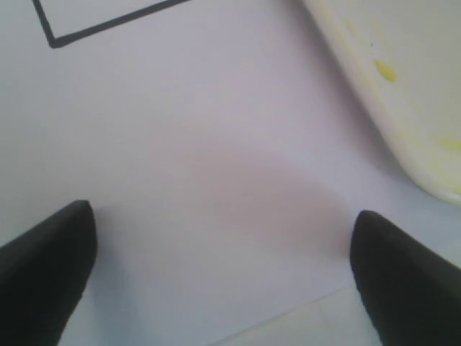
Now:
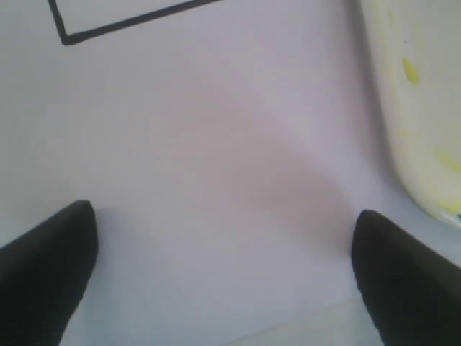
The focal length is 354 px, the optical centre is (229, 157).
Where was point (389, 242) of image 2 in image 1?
on the gripper
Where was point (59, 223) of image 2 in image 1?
on the gripper
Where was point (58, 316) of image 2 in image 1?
on the gripper
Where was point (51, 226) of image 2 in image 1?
on the gripper
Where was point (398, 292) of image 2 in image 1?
on the gripper
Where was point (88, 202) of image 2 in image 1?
on the gripper
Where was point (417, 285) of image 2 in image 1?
on the gripper
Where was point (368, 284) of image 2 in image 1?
on the gripper
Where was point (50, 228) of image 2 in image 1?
on the gripper
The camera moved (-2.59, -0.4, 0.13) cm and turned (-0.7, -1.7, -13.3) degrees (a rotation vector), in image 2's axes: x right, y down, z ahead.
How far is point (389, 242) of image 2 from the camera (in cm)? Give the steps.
In image 1: it moves with the camera, so can't triangulate
Depth ≈ 9.9 cm
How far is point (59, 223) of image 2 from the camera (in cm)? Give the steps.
In image 1: it moves with the camera, so can't triangulate
Depth ≈ 9.8 cm
